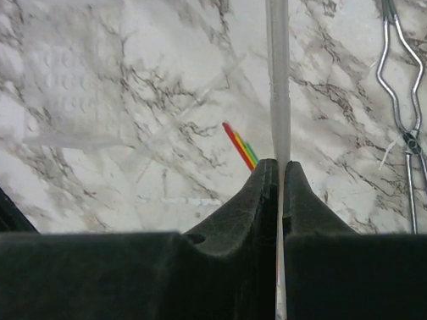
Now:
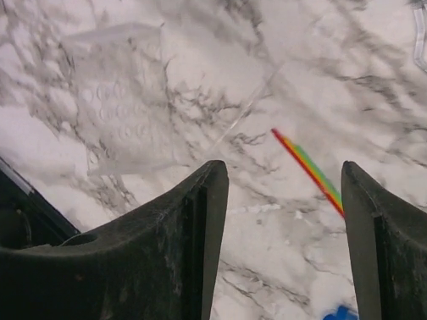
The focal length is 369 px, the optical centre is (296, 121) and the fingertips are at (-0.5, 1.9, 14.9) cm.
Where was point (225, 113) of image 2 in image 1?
[178, 99]
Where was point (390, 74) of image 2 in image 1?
[349, 85]
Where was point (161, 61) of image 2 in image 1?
[120, 35]
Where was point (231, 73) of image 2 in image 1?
[191, 59]
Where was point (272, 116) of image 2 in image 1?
[225, 109]
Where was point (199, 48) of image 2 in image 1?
[161, 28]
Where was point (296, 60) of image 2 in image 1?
[258, 56]
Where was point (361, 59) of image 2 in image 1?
[323, 66]
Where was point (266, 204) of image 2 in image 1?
[207, 198]
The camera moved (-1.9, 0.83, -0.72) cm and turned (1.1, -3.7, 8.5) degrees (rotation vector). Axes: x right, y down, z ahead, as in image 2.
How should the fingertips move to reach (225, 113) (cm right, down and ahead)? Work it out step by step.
In image 1: (178, 99)
Lens distortion: small
With the camera's turn undone = (178, 99) rotated by (-1.1, 3.7, -8.5) degrees = (202, 122)
Shift in x = 202 - 225 = -23 px
Pixels from centre = 202 - 296 = -94 px
Depth = (focal length × move right - pixels from centre × move ahead) / shift = (369 × (-1.9) - (-94) × (-0.72)) / (-23) = (-701.1 - 67.68) / (-23) = -768.78 / (-23) = 33.4 cm
Right of the camera = (x - centre x) × depth / focal length = (225 - 296) × 33.4 / 369 = -6.4 cm
Down from the camera = (y - centre y) × depth / focal length = (113 - 121) × 33.4 / 369 = -0.7 cm
Offset = (right, down, depth) - fingertips = (-6.4, -0.7, 33.4) - (-0.5, 1.9, 14.9) = (-5.9, -2.6, 18.5) cm
Would the fingertips close on that exact spot? no
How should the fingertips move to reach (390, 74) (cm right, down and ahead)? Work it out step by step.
In image 1: (349, 85)
Lens distortion: small
With the camera's turn undone = (349, 85) rotated by (-1.1, 3.7, -8.5) degrees = (368, 82)
Shift in x = 368 - 390 = -22 px
Pixels from centre = 368 - 296 = 72 px
Depth = (focal length × move right - pixels from centre × move ahead) / shift = (369 × (-1.9) - 72 × (-0.72)) / (-22) = (-701.1 - (-51.84)) / (-22) = -649.26 / (-22) = 29.5 cm
Right of the camera = (x - centre x) × depth / focal length = (390 - 296) × 29.5 / 369 = 7.5 cm
Down from the camera = (y - centre y) × depth / focal length = (74 - 121) × 29.5 / 369 = -3.8 cm
Offset = (right, down, depth) - fingertips = (7.5, -3.8, 29.5) - (-0.5, 1.9, 14.9) = (8.0, -5.7, 14.6) cm
Would the fingertips close on that exact spot? no
